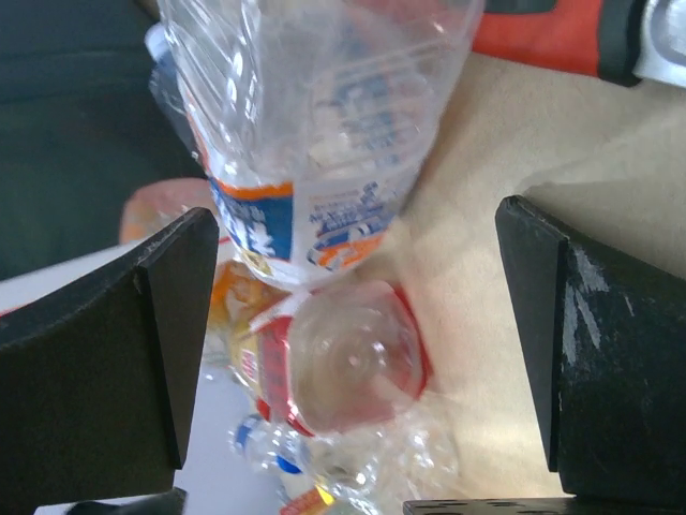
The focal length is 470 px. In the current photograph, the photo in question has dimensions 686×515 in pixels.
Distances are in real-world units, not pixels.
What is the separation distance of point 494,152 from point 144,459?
11.8 cm

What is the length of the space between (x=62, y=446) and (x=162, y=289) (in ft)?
0.133

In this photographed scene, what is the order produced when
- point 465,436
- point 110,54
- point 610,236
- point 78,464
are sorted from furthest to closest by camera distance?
1. point 110,54
2. point 465,436
3. point 610,236
4. point 78,464

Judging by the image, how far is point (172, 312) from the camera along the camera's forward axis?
0.111 meters

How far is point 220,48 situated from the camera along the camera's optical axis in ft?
0.357

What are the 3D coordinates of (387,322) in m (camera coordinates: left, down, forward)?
(-0.017, 0.025, 0.179)

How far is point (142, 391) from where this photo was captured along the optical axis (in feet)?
0.316

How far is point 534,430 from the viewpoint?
5.62 inches

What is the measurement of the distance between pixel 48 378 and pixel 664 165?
11.9 centimetres

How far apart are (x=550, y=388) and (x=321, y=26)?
0.306 feet

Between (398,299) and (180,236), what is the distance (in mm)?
96

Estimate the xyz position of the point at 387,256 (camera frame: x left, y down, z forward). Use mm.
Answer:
(-19, 0, 195)

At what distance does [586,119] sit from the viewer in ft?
0.351

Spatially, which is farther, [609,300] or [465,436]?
[465,436]

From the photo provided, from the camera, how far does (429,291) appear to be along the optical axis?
0.176 metres

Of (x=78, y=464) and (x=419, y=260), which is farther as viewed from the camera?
(x=419, y=260)

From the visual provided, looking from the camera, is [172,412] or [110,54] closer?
[172,412]

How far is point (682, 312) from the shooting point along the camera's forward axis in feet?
0.211

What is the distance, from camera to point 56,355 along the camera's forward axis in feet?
0.232

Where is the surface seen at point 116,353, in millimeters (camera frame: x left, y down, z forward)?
(42, 18, 87)

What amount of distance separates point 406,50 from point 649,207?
2.50 inches

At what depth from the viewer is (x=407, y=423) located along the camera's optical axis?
192mm

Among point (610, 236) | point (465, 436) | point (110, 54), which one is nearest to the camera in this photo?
point (610, 236)
